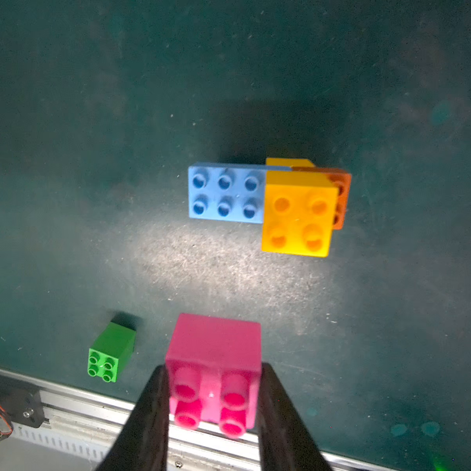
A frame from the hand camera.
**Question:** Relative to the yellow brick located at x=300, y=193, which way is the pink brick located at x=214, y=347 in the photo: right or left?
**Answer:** left

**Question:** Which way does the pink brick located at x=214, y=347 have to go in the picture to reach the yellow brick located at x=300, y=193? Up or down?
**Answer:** up

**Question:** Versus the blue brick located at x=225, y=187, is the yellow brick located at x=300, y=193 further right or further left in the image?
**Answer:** right

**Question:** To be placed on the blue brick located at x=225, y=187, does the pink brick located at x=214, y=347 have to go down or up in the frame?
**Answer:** up

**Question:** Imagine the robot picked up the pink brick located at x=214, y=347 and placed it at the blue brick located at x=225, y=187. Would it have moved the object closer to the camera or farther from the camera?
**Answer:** farther

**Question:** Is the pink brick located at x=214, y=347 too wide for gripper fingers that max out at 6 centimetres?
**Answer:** no

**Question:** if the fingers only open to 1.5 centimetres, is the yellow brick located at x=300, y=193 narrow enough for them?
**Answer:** no

